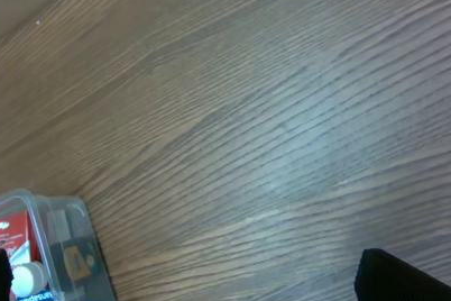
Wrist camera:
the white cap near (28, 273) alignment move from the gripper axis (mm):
left by 165, down by 230
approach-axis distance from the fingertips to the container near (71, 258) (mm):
236
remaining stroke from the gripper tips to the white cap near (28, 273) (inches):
8.8
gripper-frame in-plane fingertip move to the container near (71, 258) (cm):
left by 12.0, down by 22.0
